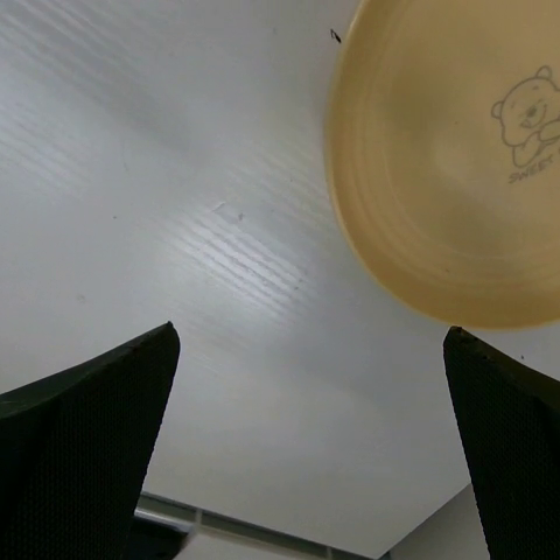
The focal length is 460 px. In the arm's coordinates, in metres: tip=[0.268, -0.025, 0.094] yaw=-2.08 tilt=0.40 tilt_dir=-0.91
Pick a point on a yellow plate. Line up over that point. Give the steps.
Yellow plate: at (508, 137)
Where the gripper would land: (288, 232)
Gap right in the image ≈ 0.105 m
Gap up in the image ≈ 0.043 m
Image right, in the arm's axes = (cos(yaw), sin(yaw)) = (cos(-2.08), sin(-2.08)) = (-0.487, -0.873)
Image up, in the arm's axes = (-sin(yaw), cos(yaw)) = (0.873, -0.487)
Move = gap right × image right + gap up × image up = 0.105 × (-0.487, -0.873) + 0.043 × (0.873, -0.487) = (-0.014, -0.113) m
Target = tip + move = (0.268, -0.025) + (-0.014, -0.113) = (0.254, -0.138) m
Length of the move = √((-0.014)² + (-0.113)²) = 0.114 m
Lined up before the move (within 0.02 m)? 0.114 ≥ 0.02, so no
